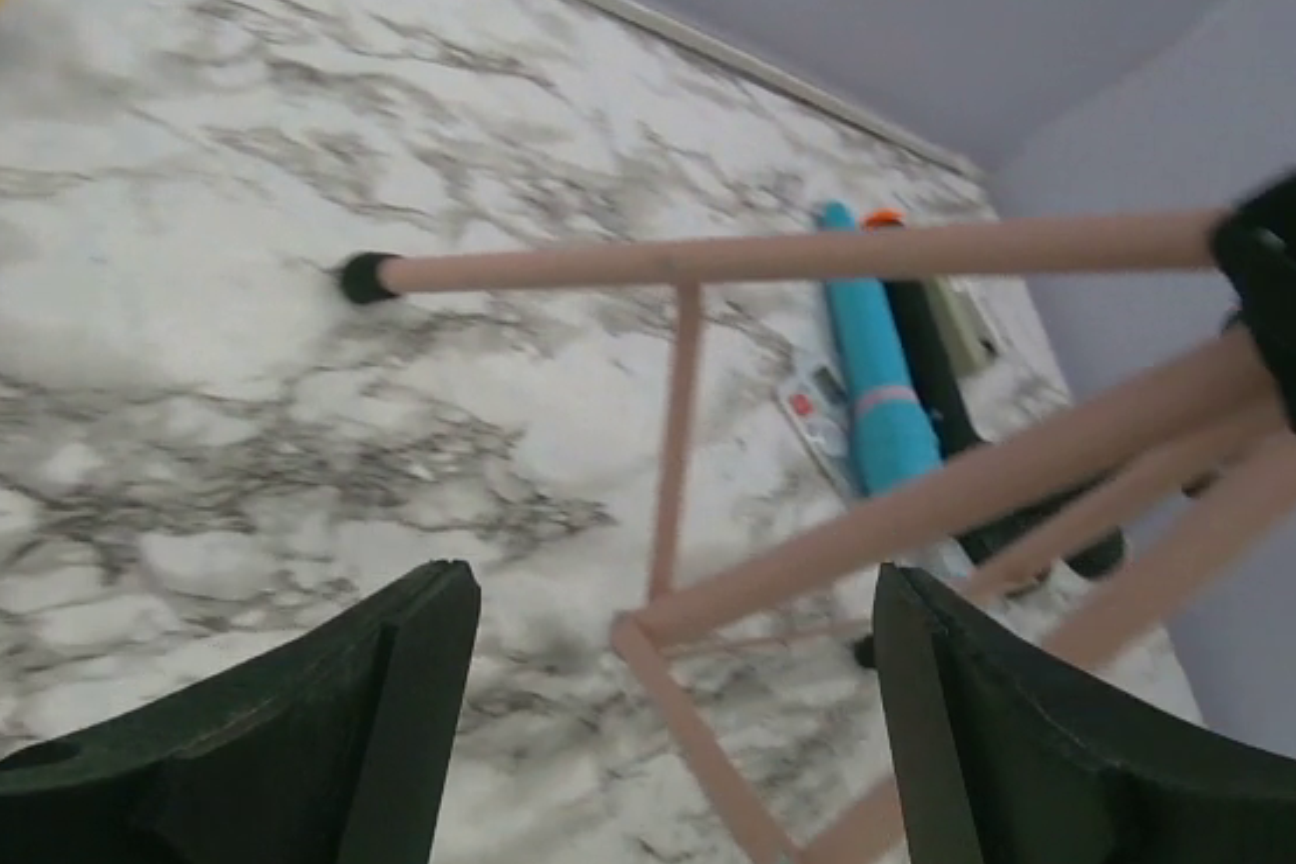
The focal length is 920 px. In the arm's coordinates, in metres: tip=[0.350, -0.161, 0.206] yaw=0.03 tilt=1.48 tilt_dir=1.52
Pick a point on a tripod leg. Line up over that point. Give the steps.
Tripod leg: at (1273, 482)
Going straight down, the gripper lands at: (275, 803)
Gap right in the picture ≈ 0.098 m
Gap up in the picture ≈ 0.029 m
Picture right, in the arm's axes = (cos(yaw), sin(yaw)) = (cos(0.03), sin(0.03)) = (1.000, 0.030)
Picture up, in the arm's axes = (-sin(yaw), cos(yaw)) = (-0.030, 1.000)
Move = gap right * picture right + gap up * picture up = 0.098 * (1.000, 0.030) + 0.029 * (-0.030, 1.000) = (0.097, 0.032) m
New position = tip + move = (0.350, -0.161) + (0.097, 0.032) = (0.447, -0.129) m
Length of the move = sqrt(0.097^2 + 0.032^2) = 0.102 m
Lined up before moving (within 0.02 m)? 0.102 >= 0.02, so no
